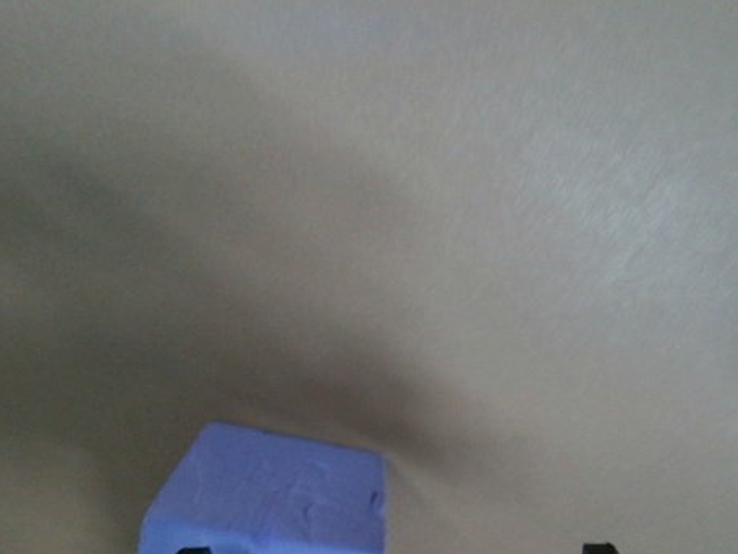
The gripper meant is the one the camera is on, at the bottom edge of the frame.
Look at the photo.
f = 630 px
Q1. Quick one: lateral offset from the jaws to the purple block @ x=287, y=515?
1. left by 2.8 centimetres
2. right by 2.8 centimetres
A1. 1

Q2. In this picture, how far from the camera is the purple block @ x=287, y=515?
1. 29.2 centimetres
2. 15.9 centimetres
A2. 2

